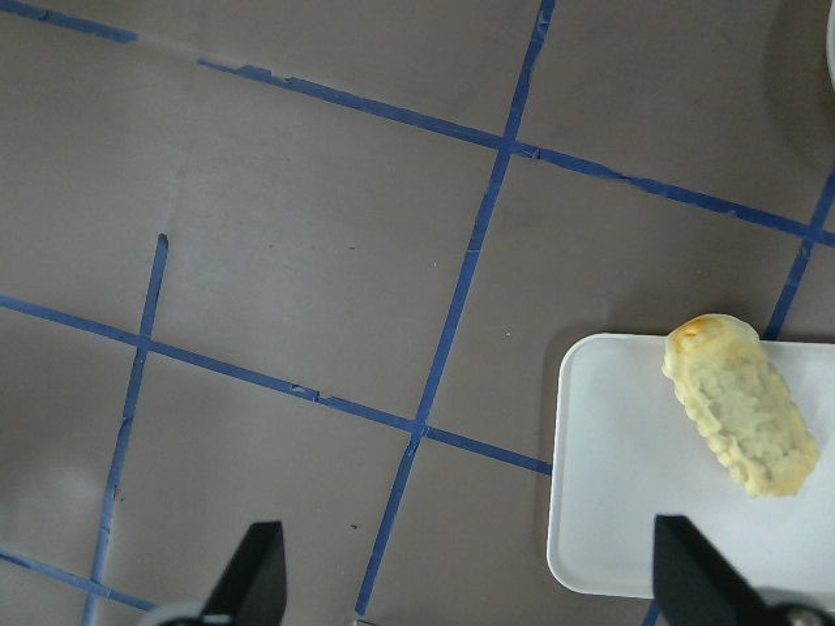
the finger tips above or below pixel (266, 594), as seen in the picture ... Above.
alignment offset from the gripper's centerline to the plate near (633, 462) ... 15.8 cm right and 9.8 cm down.
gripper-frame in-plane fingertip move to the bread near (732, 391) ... 20.6 cm right and 2.7 cm down.
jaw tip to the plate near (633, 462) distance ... 37.0 cm.
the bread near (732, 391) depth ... 42.4 cm.
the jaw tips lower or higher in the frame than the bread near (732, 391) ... Lower.
